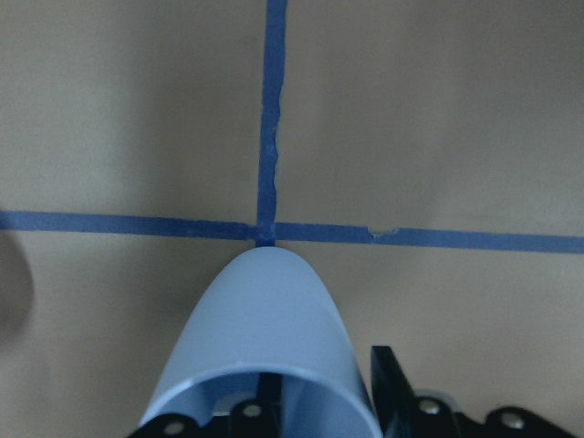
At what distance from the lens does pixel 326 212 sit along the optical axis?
23.6 centimetres

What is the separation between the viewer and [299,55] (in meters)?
0.21

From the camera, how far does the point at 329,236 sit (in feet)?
0.79

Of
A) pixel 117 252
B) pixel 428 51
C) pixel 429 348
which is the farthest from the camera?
pixel 429 348

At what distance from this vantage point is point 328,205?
23.4cm

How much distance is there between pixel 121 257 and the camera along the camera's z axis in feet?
0.78

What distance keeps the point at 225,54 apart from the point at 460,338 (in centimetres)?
21.8

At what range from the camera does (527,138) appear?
22.7 cm

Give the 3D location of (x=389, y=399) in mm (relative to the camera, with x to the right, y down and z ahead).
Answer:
(27, 54, 126)

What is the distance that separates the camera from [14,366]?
10.23 inches

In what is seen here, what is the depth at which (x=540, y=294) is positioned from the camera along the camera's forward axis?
0.26m

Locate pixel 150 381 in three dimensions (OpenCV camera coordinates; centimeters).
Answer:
(-9.4, 10.4, 26.9)

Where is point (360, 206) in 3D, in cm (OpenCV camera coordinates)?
(3.4, -0.6, 23.6)

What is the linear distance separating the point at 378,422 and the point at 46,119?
0.20m

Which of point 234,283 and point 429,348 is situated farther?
point 429,348

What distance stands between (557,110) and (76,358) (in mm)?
309

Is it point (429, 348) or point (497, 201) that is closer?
point (497, 201)

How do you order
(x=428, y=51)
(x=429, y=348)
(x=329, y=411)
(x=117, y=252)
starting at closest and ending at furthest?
(x=329, y=411)
(x=428, y=51)
(x=117, y=252)
(x=429, y=348)

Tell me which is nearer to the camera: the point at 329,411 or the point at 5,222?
the point at 329,411

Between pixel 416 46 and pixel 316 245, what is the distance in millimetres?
115

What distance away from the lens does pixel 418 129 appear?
8.75 inches

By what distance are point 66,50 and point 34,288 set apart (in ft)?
0.44

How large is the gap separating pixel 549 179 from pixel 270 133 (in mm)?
156
